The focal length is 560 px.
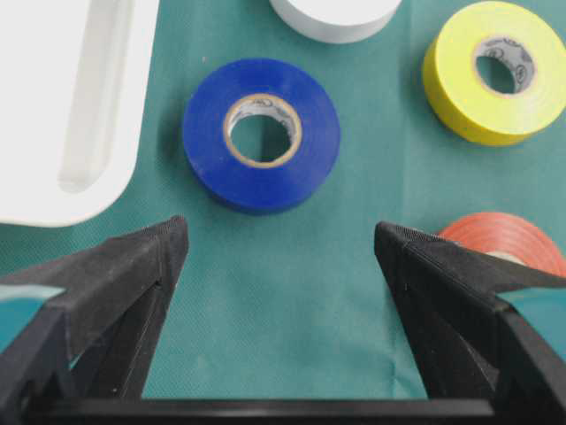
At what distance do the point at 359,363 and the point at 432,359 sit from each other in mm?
138

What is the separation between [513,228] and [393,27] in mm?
125

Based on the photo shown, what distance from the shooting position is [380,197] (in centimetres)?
28.4

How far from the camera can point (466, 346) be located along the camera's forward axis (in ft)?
0.421

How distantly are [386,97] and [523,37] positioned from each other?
0.257 ft

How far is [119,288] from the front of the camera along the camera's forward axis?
113 millimetres

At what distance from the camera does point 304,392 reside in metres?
0.258

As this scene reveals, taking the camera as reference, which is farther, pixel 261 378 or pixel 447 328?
pixel 261 378

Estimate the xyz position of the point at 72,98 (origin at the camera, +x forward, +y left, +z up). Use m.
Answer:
(0.273, 0.098, 0.053)

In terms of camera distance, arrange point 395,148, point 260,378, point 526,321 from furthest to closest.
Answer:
point 395,148, point 260,378, point 526,321

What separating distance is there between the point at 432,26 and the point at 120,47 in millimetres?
168

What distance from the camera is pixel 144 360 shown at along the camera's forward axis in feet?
0.438

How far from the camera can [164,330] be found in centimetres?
25.7

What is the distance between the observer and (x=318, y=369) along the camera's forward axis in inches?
10.28

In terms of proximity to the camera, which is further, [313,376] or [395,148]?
[395,148]

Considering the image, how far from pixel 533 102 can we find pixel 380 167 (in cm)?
8.5

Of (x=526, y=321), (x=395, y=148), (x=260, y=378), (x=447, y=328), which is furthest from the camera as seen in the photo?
(x=395, y=148)

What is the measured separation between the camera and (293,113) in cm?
26.9

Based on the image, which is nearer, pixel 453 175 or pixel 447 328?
pixel 447 328

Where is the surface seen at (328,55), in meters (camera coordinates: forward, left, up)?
(0.298, -0.029, 0.081)

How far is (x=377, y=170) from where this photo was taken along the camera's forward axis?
11.30 inches

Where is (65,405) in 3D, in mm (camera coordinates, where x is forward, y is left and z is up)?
(87, 32, -31)

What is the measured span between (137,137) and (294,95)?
8.0 cm
